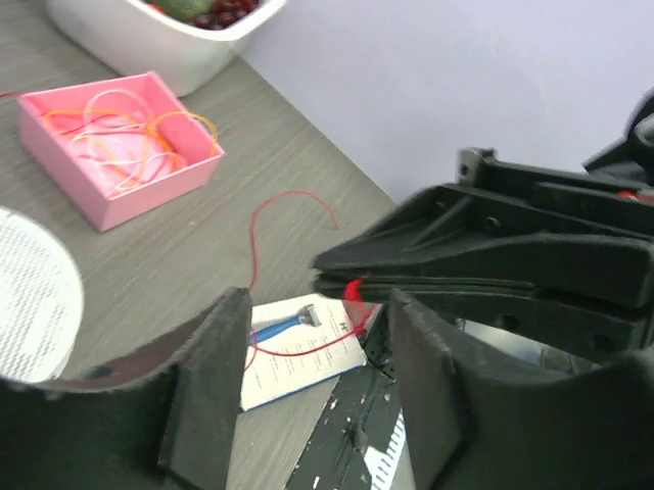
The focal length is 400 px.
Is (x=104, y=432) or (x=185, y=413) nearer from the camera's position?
(x=104, y=432)

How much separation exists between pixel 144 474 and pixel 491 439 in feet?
0.185

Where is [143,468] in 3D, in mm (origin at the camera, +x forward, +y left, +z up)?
(65, 30, -36)

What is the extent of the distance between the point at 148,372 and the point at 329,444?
1.576 ft

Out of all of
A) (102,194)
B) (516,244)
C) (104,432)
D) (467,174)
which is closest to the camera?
(104,432)

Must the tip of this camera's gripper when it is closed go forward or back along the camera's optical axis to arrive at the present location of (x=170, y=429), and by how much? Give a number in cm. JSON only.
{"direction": "back", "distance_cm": 7.9}

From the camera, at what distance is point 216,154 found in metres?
0.533

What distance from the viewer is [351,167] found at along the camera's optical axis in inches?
31.71

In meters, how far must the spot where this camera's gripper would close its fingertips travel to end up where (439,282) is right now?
0.049

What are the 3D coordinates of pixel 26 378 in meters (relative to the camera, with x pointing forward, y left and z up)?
(0.312, 0.238, -0.103)

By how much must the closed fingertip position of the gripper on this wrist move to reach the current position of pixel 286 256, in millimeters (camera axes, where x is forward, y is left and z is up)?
(455, 59, 4)

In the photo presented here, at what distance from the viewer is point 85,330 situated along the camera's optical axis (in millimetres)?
410

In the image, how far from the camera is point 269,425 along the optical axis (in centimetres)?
46.7

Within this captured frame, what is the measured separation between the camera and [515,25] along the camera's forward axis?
0.621 m

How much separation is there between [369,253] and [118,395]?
127 millimetres

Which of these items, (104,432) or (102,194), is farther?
(102,194)

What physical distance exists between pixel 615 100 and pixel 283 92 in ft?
1.901

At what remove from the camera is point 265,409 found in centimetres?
47.3

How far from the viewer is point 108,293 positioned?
440 millimetres

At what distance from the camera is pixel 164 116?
0.551 m

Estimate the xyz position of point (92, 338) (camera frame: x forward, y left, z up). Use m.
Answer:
(0.411, 0.243, -0.094)

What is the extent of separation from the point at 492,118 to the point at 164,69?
54.7 cm

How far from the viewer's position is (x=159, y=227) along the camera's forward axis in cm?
51.3

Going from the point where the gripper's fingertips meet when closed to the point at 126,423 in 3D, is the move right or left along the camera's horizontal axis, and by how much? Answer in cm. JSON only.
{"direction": "left", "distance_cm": 2.4}

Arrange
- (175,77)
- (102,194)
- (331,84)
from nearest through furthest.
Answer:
(102,194) → (175,77) → (331,84)

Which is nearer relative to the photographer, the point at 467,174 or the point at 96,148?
the point at 467,174
